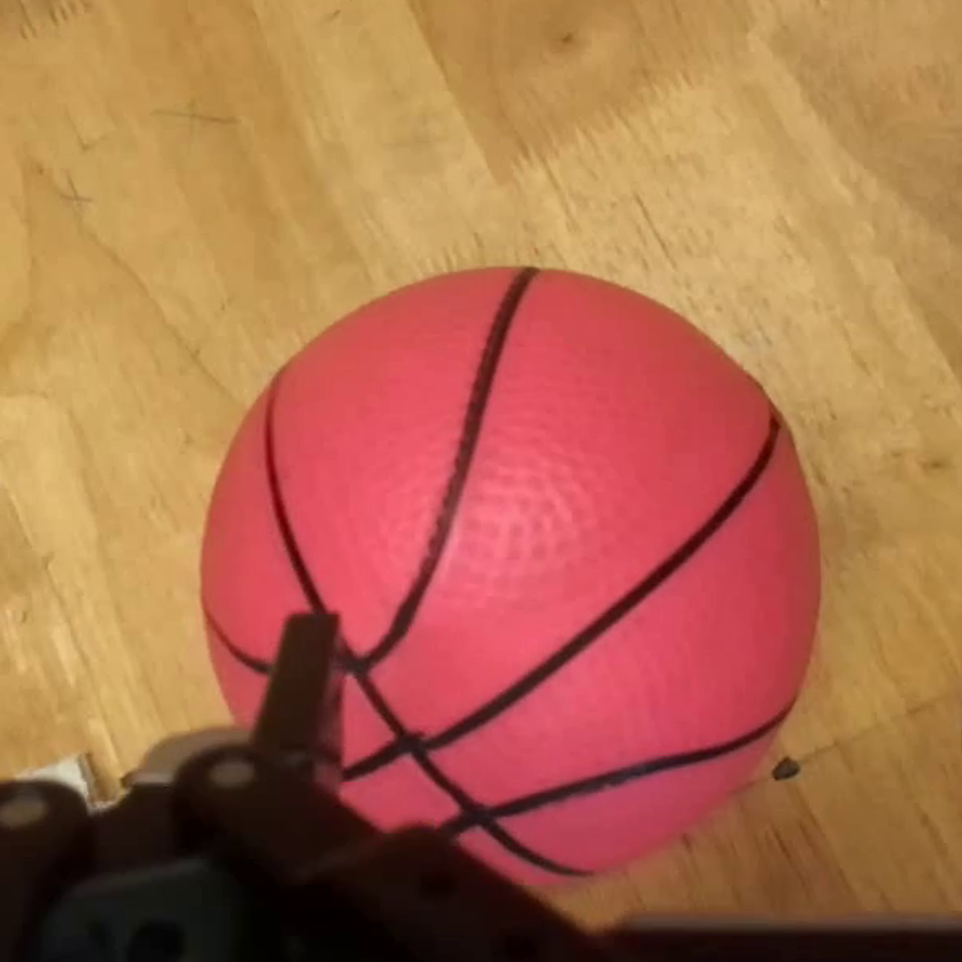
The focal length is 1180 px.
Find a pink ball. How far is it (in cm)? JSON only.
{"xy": [533, 549], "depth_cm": 19.3}
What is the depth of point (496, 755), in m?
0.198
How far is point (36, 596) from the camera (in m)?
0.312
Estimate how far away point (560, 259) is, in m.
0.300
